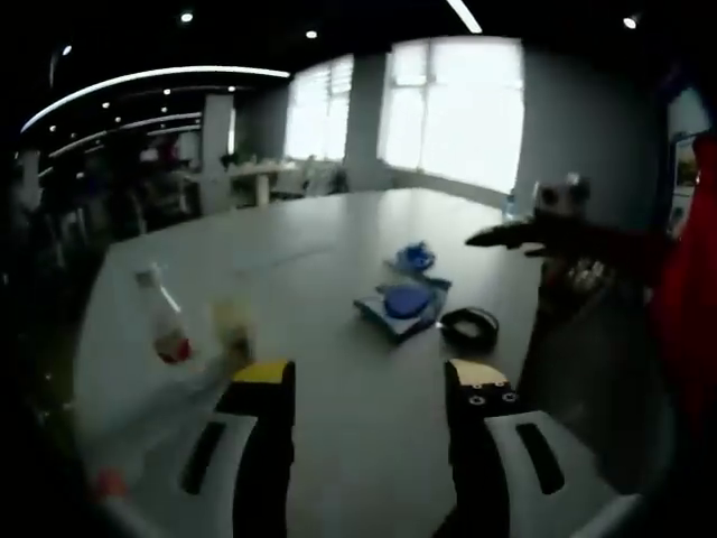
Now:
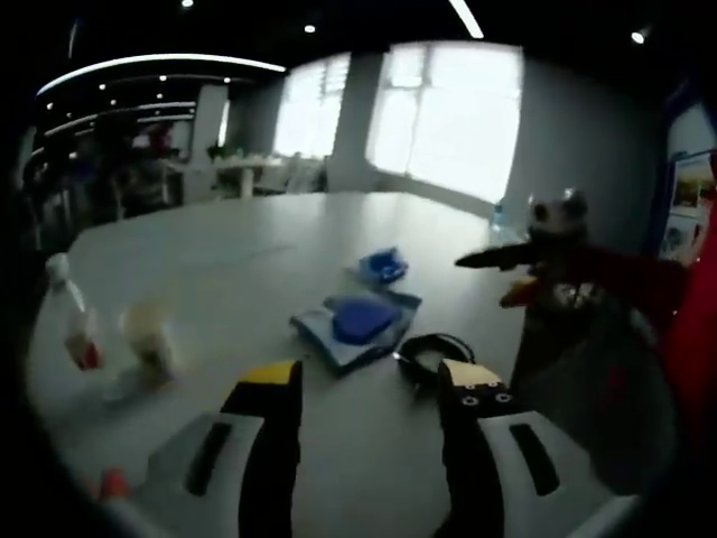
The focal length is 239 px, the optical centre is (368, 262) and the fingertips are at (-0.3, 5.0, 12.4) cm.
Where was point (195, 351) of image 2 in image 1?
[271, 338]
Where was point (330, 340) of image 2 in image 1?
[386, 316]
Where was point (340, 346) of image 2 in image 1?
[394, 321]
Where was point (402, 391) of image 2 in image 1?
[446, 353]
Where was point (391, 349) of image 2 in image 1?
[433, 321]
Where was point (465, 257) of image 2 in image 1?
[473, 237]
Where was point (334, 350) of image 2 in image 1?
[391, 323]
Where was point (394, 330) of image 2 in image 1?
[433, 306]
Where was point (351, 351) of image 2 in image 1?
[403, 323]
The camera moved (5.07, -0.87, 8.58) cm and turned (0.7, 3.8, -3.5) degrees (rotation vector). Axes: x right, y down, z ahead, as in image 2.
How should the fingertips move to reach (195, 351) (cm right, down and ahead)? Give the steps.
In image 1: (271, 338)
Lens distortion: too large to triangulate
Depth ~ 24.1 cm
Right of the camera ~ -23.2 cm
Down from the camera ~ 11.9 cm
Offset = (right, down, depth) - fingertips = (-23.2, 11.9, 24.1) - (-0.3, 5.0, 12.4) = (-22.9, 6.9, 11.7) cm
Is that point where the fingertips would close? no
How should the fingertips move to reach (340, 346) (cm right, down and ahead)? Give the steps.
In image 1: (394, 321)
Lens distortion: too large to triangulate
Depth ~ 31.0 cm
Right of the camera ~ -3.9 cm
Down from the camera ~ 11.5 cm
Offset = (right, down, depth) - fingertips = (-3.9, 11.5, 31.0) - (-0.3, 5.0, 12.4) = (-3.6, 6.5, 18.6) cm
Is that point where the fingertips would close? no
